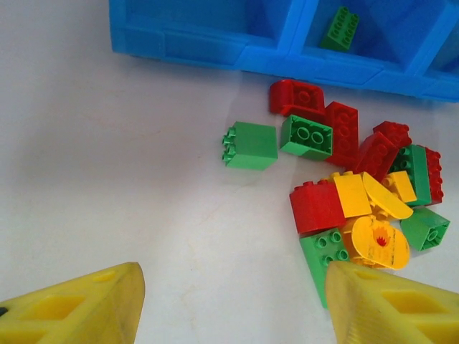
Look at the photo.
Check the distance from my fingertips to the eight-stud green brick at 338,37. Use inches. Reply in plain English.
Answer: The Euclidean distance from the gripper fingertips to the eight-stud green brick at 338,37 is 13 inches.
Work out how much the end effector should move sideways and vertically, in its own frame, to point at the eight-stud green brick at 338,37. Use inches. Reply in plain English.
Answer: The sideways and vertical offset from the gripper's axis to the eight-stud green brick at 338,37 is 5 inches to the right and 3 inches up.
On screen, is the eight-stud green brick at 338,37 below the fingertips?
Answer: No.
